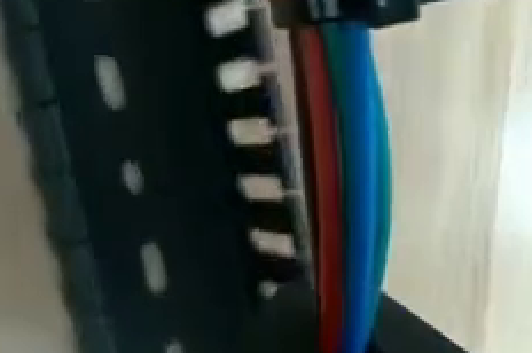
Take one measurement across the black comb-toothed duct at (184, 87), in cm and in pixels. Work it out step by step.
Actual size ≈ 6.5 cm
Endpoints: (22, 122), (273, 68)
Apparent size = √((273 − 22)² + (122 − 68)²) = 257 px
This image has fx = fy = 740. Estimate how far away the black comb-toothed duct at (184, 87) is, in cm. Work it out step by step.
Distance from the camera = focal length × actual size ÷ apparent size = 740 × 6.5 ÷ 257 = 18.7 cm
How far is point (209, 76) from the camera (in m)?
0.196
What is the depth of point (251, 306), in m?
0.203
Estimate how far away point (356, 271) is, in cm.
7.9
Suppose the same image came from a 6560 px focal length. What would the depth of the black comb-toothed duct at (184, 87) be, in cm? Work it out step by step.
Distance from the camera = focal length × actual size ÷ apparent size = 6560 × 6.5 ÷ 257 = 165.9 cm
